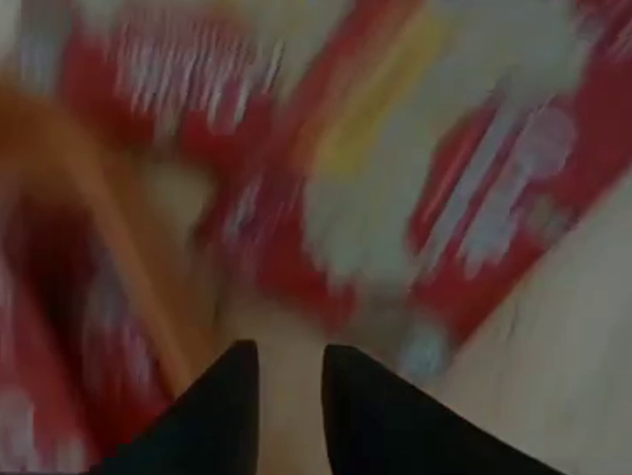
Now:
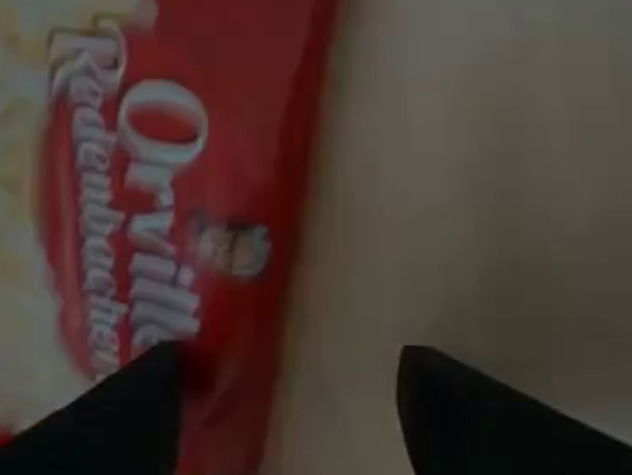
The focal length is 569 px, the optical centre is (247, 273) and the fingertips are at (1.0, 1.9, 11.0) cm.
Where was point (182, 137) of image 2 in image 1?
[560, 142]
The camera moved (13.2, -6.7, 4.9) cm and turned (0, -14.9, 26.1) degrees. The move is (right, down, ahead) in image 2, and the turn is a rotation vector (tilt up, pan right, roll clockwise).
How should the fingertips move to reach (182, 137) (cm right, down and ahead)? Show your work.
In image 1: (560, 142)
Lens distortion: small
Without the rotation = (560, 142) rotated by (0, 14.9, -26.1) degrees = (668, -67)
Disparity in x = 668 - 182 = 486 px
Pixels from centre = 668 - 247 = 421 px
Depth = (focal length × move right - pixels from centre × move ahead) / disparity = (569 × 13.2 - 421 × 4.9) / 486 = (7510.8 - 2062.9) / 486 = 5447.9 / 486 = 11.2 cm
Right of the camera = (x - centre x) × depth / focal length = (182 - 247) × 11.2 / 569 = -1.3 cm
Down from the camera = (y - centre y) × depth / focal length = (137 - 273) × 11.2 / 569 = -2.7 cm
From the fingertips = (right, down, depth) - fingertips = (-1.3, -2.7, 11.2) - (1.0, 1.9, 11.0) = (-2.3, -4.6, 0.2) cm
Between the fingers? no
